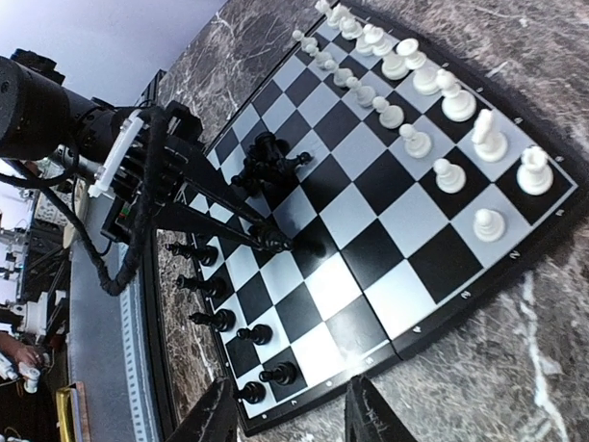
Prompt: How far away does the point at (242, 98) sit from the point where this was shot in cm? Reply in plain English.
Response: It's 36.0 centimeters away.

Prompt: closest to cam between the point at (431, 431) and the point at (228, 253)? Reply in plain English.
Response: That's the point at (431, 431).

Prompt: Give me the difference in range between the point at (234, 263) and the point at (550, 352), the first being farther. I need it in cm. Reply in plain English.
Response: It's 14.6 centimeters deeper.

Prompt: What is the distance between the camera and the point at (303, 235) in cm? Reply in plain English.
Response: About 22.6 centimeters from the camera.

Prompt: What distance is the point at (432, 193) from the camera at in cm? Reply in plain English.
Response: I'd say 17.3 centimeters.

